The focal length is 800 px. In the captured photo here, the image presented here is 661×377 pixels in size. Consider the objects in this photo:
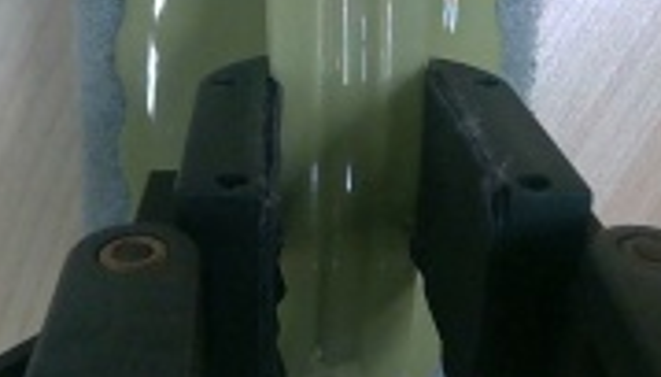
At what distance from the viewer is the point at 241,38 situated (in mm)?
108

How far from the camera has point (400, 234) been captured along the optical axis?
107mm

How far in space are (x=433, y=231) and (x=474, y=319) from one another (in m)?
0.02

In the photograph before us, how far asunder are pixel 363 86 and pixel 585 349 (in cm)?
4.0

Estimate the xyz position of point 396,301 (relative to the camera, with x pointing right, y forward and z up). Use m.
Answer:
(0.009, 0.111, -0.015)

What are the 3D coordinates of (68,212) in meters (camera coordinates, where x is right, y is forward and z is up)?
(-0.058, 0.175, -0.005)

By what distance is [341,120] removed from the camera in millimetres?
100

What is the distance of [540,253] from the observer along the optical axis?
0.08 metres

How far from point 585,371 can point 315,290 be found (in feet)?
0.13

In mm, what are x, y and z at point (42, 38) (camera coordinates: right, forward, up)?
(-61, 164, 32)

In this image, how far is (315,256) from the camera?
0.345 ft

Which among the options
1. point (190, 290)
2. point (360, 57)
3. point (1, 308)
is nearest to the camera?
point (190, 290)

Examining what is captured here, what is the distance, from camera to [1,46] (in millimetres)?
164

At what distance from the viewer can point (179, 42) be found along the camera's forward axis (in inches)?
4.43

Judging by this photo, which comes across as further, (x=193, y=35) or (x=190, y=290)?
(x=193, y=35)

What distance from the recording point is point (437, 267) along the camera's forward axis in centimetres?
9.6

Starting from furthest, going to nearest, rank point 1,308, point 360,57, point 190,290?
1. point 1,308
2. point 360,57
3. point 190,290

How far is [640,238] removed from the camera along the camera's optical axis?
3.13 inches

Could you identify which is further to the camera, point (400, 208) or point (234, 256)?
point (400, 208)

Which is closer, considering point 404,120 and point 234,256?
point 234,256

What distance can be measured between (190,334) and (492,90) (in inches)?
1.98

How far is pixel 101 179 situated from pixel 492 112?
3.24 inches
